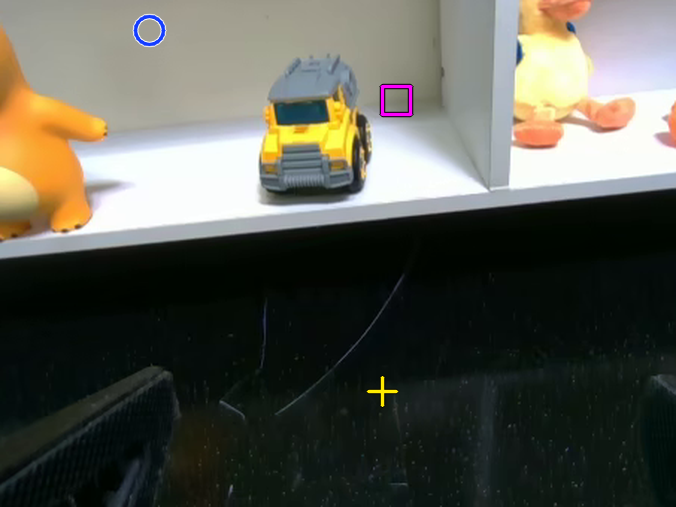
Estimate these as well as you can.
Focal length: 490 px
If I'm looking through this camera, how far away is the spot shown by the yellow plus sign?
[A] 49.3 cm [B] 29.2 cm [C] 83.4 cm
B
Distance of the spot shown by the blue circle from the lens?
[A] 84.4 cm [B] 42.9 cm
B
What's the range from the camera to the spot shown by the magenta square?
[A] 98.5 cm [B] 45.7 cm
B
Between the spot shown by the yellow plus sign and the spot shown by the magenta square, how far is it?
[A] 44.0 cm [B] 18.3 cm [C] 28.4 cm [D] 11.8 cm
C
